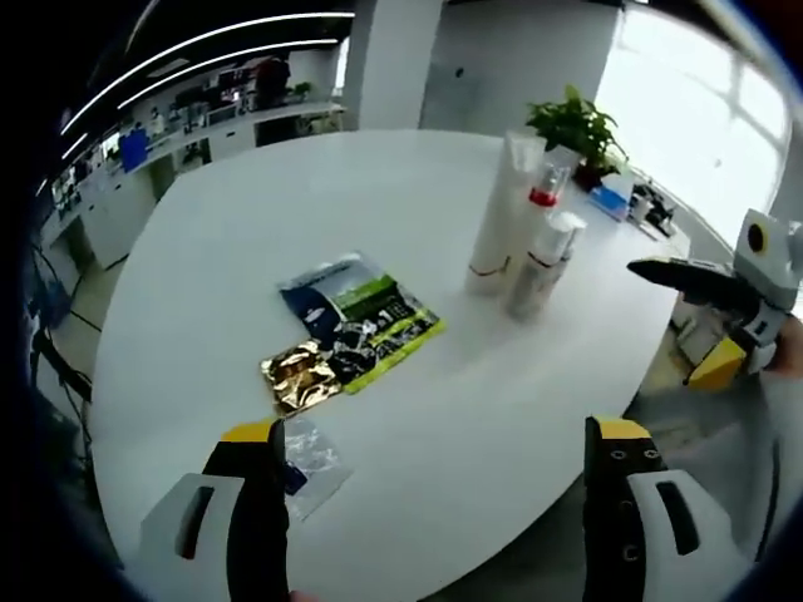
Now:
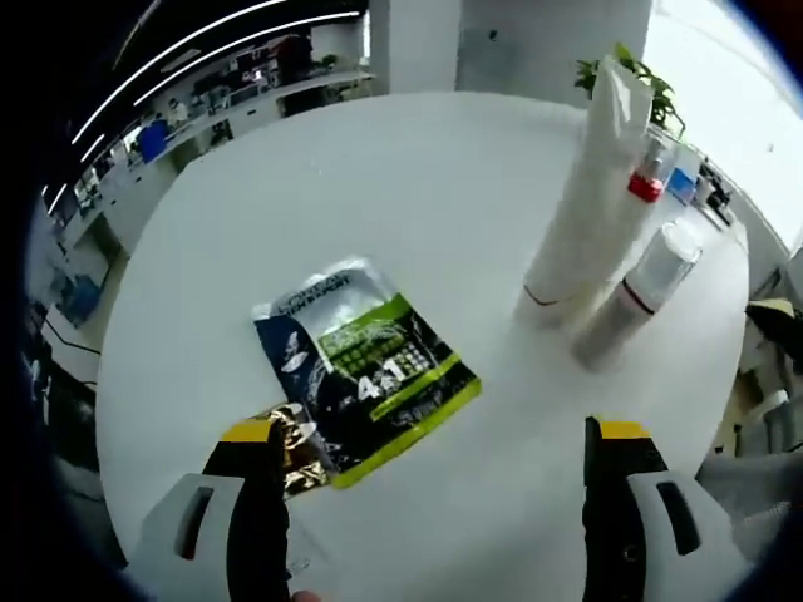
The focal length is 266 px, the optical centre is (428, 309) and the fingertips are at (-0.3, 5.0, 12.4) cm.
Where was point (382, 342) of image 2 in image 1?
[376, 301]
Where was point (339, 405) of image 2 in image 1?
[349, 338]
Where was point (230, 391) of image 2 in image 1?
[258, 337]
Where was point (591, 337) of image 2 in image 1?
[515, 294]
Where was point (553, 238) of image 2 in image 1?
[483, 231]
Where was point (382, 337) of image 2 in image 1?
[376, 298]
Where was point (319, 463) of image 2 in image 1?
[334, 377]
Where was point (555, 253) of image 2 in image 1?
[484, 240]
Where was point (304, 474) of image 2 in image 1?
[322, 387]
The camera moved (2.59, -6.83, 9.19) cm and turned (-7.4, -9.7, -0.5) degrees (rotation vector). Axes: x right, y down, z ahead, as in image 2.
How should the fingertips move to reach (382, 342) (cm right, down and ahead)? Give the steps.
Match in image 1: (376, 301)
Lens distortion: small
Corrected for the turn = (376, 301) rotated by (7.4, 9.7, 0.5) degrees = (422, 266)
Shift in y = 266 − 342 = -76 px
Pixels from centre = 266 − 309 = -43 px
Depth = (focal length × move down − pixels from centre × move ahead) ÷ shift = (266 × (-6.83) − (-43) × 9.19) ÷ (-76) = (-1816.78 − (-395.17)) ÷ (-76) = -1421.61 ÷ (-76) = 18.7 cm
Right of the camera = (x − centre x) × depth ÷ focal length = (382 − 428) × 18.7 ÷ 266 = -3.2 cm
Down from the camera = (y − centre y) × depth ÷ focal length = (342 − 309) × 18.7 ÷ 266 = 2.3 cm
From the fingertips = (right, down, depth) − fingertips = (-3.2, 2.3, 18.7) − (-0.3, 5.0, 12.4) = (-2.9, -2.7, 6.3) cm
Between the fingers? no
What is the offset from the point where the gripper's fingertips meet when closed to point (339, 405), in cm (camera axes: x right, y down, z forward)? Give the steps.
Match in image 1: (349, 338)
Lens distortion: too large to triangulate
Depth by eye ≈ 15.8 cm
Right of the camera ≈ -5.8 cm
Down from the camera ≈ 6.2 cm
From the fingertips = (right, down, depth) − fingertips = (-5.8, 6.2, 15.8) − (-0.3, 5.0, 12.4) = (-5.5, 1.2, 3.4) cm
Between the fingers? no
